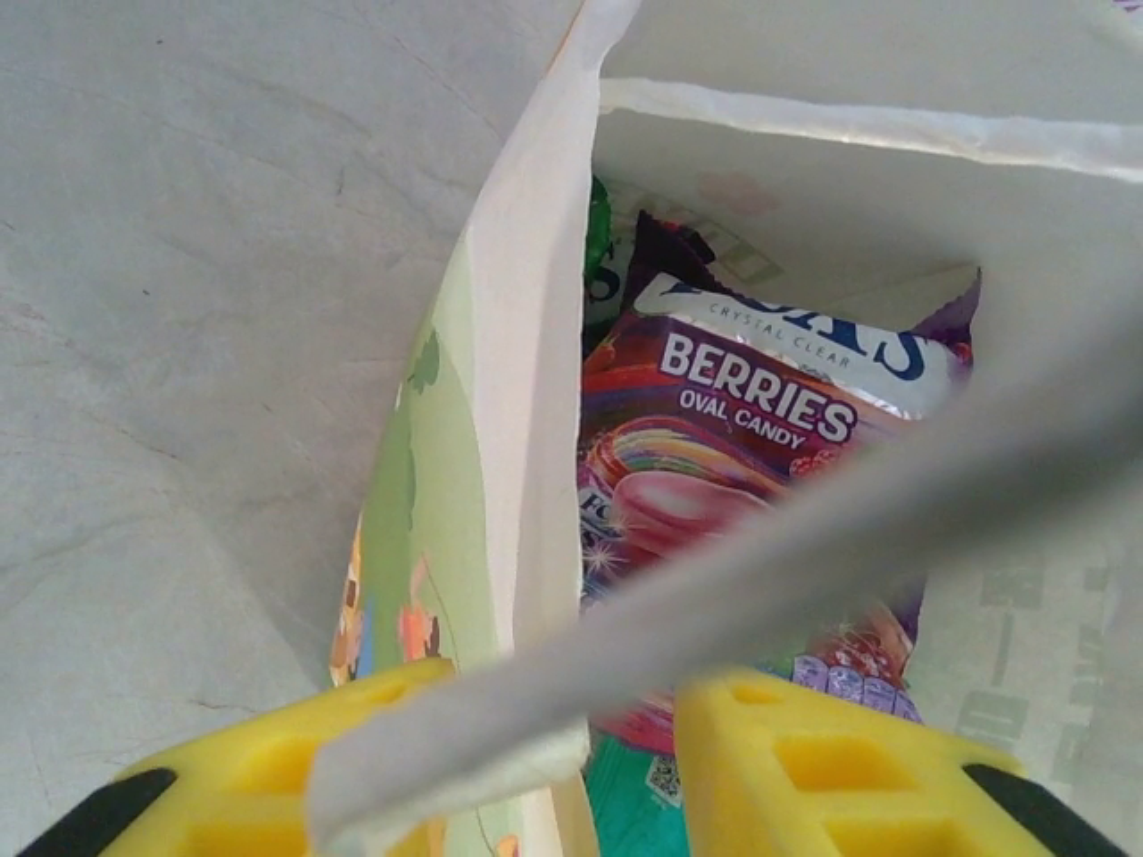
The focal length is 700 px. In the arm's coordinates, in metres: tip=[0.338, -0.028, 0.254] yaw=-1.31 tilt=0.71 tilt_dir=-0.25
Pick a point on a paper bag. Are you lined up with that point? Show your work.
Paper bag: at (886, 143)
Spot straight below the gripper: (357, 584)
Error right in the picture ≈ 0.091 m
Error up in the picture ≈ 0.110 m
Picture right, in the arm's axes = (cos(yaw), sin(yaw)) = (cos(-1.31), sin(-1.31)) = (0.258, -0.966)
Picture up, in the arm's axes = (-sin(yaw), cos(yaw)) = (0.966, 0.258)
Move = error right × picture right + error up × picture up = 0.091 × (0.258, -0.966) + 0.110 × (0.966, 0.258) = (0.130, -0.060) m
Target = tip + move = (0.338, -0.028) + (0.130, -0.060) = (0.468, -0.088) m
Length of the move = √(0.130² + (-0.060)²) = 0.143 m
Lined up (within 0.02 m)? 0.143 ≥ 0.02, so no
